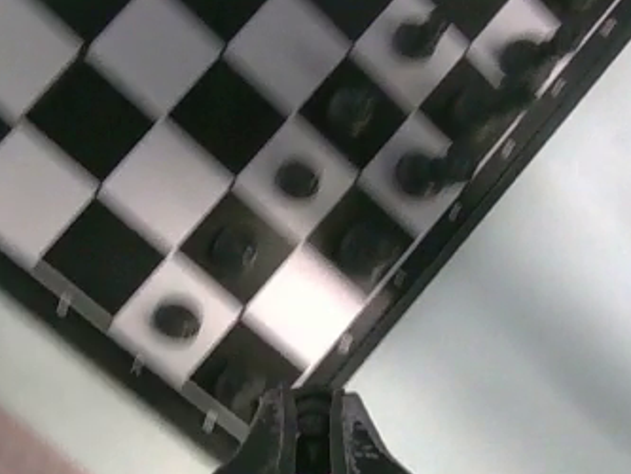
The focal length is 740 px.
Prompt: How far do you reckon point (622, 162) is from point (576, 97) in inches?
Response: 1.5 inches

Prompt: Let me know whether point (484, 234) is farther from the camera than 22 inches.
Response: no

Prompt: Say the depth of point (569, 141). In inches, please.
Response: 11.7 inches

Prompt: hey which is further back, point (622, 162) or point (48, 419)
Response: point (622, 162)

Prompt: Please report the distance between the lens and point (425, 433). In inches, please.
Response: 11.2 inches

